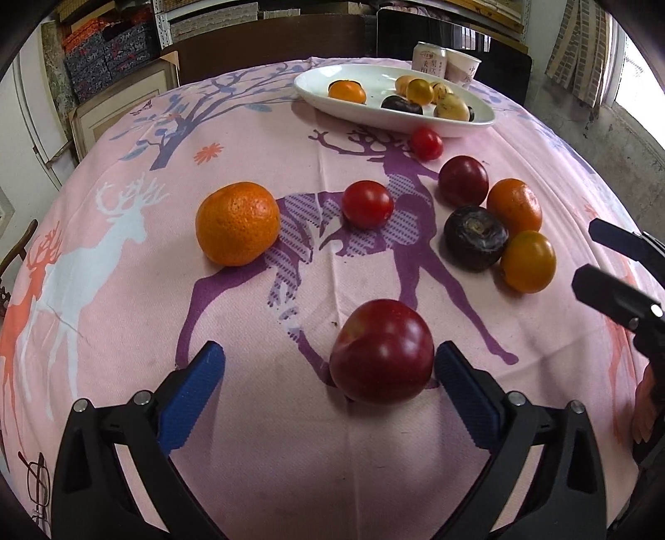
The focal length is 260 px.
Query: Estimate how far from the lens the red tomato located at (367, 204) is.
Result: 13.8 centimeters
Query: Give me the range from the camera to the dark purple fruit located at (475, 238).
Result: 12.5 centimeters
Query: in the picture how much farther away the spot at (184, 170) is than the dark red plum located at (382, 351)
Result: 11.9 centimeters
Query: Can you measure the dark red plum located at (382, 351) to the spot at (184, 170)?
Result: 22.7 centimeters
Query: Now determine: the spot at (153, 397) or the spot at (471, 353), which is farther from the camera?
Result: the spot at (471, 353)
Query: does the spot at (341, 186) exceed 10 centimeters in distance from the camera
Answer yes or no.
Result: yes
Query: How much is the distance from the spot at (176, 418) to the dark purple fruit located at (475, 238)?
Result: 16.0 centimeters
